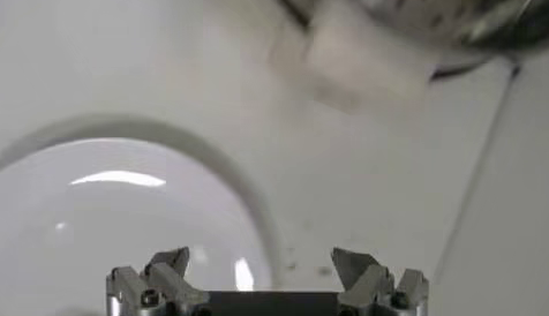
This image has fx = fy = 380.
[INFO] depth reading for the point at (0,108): 33.3 centimetres.
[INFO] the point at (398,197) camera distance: 47.8 centimetres.
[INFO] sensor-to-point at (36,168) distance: 32.7 centimetres.
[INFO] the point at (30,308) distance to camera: 34.1 centimetres.
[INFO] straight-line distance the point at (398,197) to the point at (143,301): 39.1 centimetres.
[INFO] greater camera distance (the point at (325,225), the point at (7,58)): The point at (325,225).
